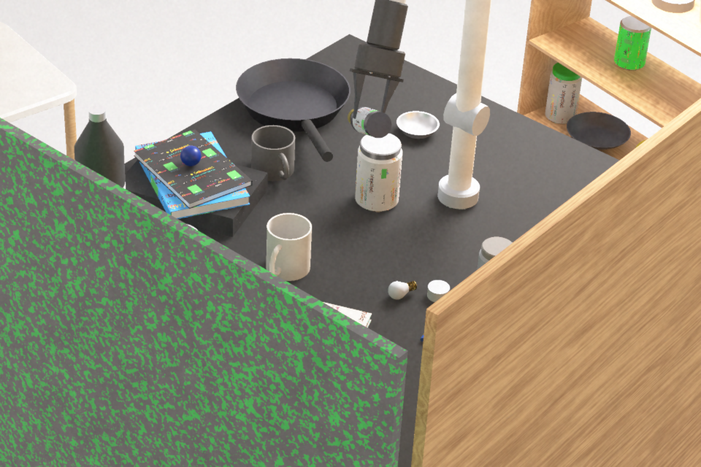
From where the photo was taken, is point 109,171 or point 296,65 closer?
point 109,171

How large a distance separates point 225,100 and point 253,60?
239 millimetres

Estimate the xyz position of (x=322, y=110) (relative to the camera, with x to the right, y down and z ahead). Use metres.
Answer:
(-0.059, -0.258, 3.590)

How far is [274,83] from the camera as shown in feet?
12.026

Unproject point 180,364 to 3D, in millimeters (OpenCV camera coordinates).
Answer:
(-268, 207, 2701)

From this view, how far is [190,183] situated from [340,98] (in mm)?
500

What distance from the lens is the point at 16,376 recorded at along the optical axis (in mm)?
3072

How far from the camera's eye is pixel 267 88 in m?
3.648

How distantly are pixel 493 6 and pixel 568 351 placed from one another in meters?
2.948

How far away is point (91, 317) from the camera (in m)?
2.811

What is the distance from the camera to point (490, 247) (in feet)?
9.980

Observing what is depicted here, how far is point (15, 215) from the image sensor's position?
2.823 metres

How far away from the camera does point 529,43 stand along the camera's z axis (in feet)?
13.562

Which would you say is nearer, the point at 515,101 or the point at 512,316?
the point at 512,316

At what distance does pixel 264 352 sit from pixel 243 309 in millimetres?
72

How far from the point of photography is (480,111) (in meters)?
3.215
